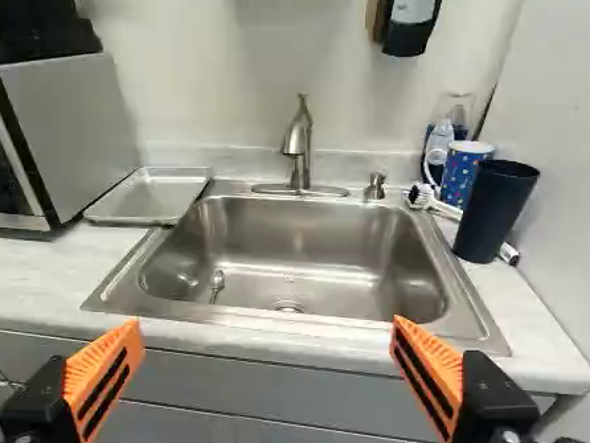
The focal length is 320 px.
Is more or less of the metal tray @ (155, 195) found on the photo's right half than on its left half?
less
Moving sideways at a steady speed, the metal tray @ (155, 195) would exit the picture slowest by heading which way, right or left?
right
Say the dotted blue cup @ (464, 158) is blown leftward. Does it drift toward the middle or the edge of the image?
the middle
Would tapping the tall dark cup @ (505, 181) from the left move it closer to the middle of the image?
no
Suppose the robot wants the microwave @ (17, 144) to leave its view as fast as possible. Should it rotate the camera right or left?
right
